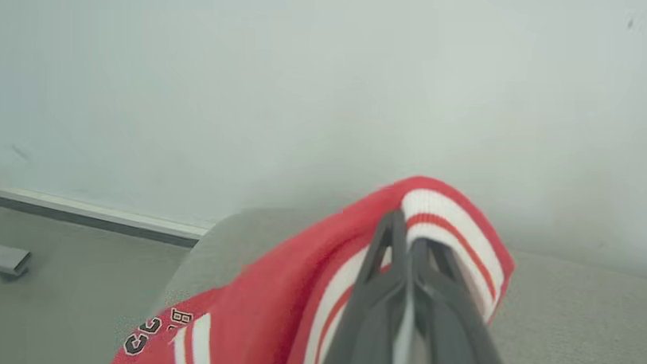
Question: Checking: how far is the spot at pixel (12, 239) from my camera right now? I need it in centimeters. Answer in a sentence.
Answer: Along the camera's viewing axis, the spot at pixel (12, 239) is 77.2 cm out.

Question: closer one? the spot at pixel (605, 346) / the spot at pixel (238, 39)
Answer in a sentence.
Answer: Checking the spot at pixel (605, 346) against the spot at pixel (238, 39), the one with less depth is the spot at pixel (605, 346).

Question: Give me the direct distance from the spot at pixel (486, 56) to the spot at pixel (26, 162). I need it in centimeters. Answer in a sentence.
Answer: Going straight from the spot at pixel (486, 56) to the spot at pixel (26, 162) covers 72.5 cm.

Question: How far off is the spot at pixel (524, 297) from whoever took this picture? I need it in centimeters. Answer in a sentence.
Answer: The scene depth at the spot at pixel (524, 297) is 39.6 cm.

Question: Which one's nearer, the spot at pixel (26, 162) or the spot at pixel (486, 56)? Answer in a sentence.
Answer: Comparing the spot at pixel (26, 162) and the spot at pixel (486, 56), the smaller distance from the camera belongs to the spot at pixel (486, 56).

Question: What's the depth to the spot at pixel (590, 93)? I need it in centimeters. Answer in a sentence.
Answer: The camera is separated from the spot at pixel (590, 93) by 41.4 cm.

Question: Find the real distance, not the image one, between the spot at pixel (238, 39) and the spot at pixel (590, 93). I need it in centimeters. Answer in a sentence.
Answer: A string stretched from the spot at pixel (238, 39) to the spot at pixel (590, 93) would measure 41.9 cm.

